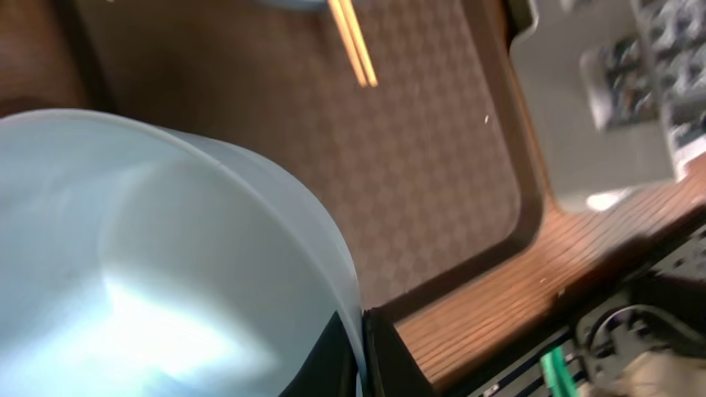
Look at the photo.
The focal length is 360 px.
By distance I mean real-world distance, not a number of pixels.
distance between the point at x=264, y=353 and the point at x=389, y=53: 22.9 cm
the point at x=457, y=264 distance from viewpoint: 29.1 cm
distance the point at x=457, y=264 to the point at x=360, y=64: 17.8 cm
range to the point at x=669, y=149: 24.7 cm
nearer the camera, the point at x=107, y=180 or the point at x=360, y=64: the point at x=107, y=180
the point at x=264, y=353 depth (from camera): 13.3 cm
